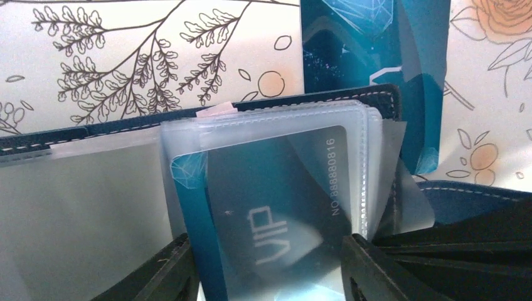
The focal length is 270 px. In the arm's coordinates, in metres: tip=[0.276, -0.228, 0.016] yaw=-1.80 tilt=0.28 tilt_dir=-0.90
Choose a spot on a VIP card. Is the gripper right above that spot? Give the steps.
VIP card: at (270, 207)
Where the gripper would land: (272, 247)
Gap right in the image: about 0.000 m
Gap up in the image: about 0.015 m
Image right, in the arm's axes = (cos(yaw), sin(yaw)) = (cos(-1.80), sin(-1.80)) = (-0.227, -0.974)
Image up, in the arm's axes = (-sin(yaw), cos(yaw)) = (0.974, -0.227)
Move = gap right * image right + gap up * image up = 0.000 * (-0.227, -0.974) + 0.015 * (0.974, -0.227) = (0.015, -0.003) m
New position = tip + move = (0.276, -0.228) + (0.015, -0.003) = (0.291, -0.231) m
Length of the move = sqrt(0.015^2 + (-0.003)^2) = 0.015 m
Lined up (within 0.02 m)? 0.015 < 0.02, so yes
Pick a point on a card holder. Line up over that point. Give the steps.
Card holder: at (313, 100)
Where the gripper would land: (272, 247)
Gap right in the image: about 0.016 m
Gap up in the image: about 0.050 m
Image right, in the arm's axes = (cos(yaw), sin(yaw)) = (cos(-1.80), sin(-1.80)) = (-0.227, -0.974)
Image up, in the arm's axes = (-sin(yaw), cos(yaw)) = (0.974, -0.227)
Move = gap right * image right + gap up * image up = 0.016 * (-0.227, -0.974) + 0.050 * (0.974, -0.227) = (0.045, -0.027) m
New position = tip + move = (0.276, -0.228) + (0.045, -0.027) = (0.321, -0.255) m
Length of the move = sqrt(0.045^2 + (-0.027)^2) = 0.052 m
Lined up already (within 0.02 m)? 0.052 >= 0.02, so no
